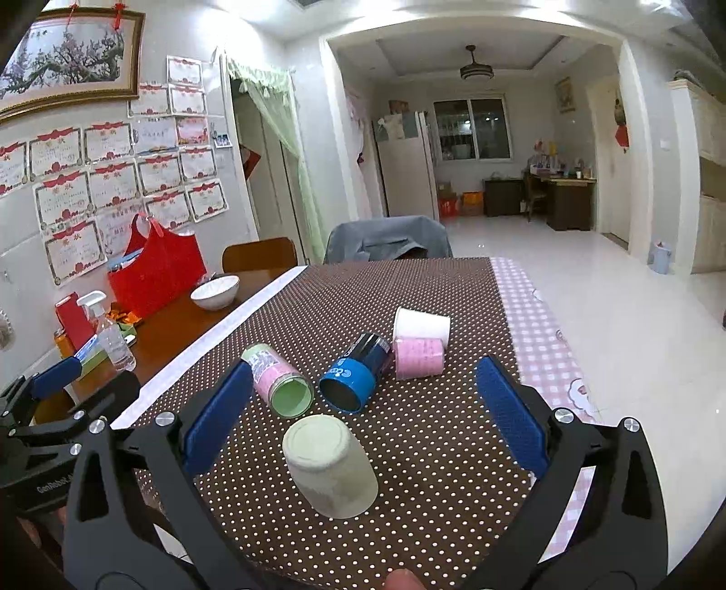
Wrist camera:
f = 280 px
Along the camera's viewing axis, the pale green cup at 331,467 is 178 mm out.
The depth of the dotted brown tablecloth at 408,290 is 659 mm.
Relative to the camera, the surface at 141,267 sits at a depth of 767 mm.
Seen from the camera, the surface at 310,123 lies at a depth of 2224 mm.
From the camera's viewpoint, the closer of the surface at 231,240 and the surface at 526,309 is the surface at 526,309.
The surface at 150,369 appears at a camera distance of 483 mm.
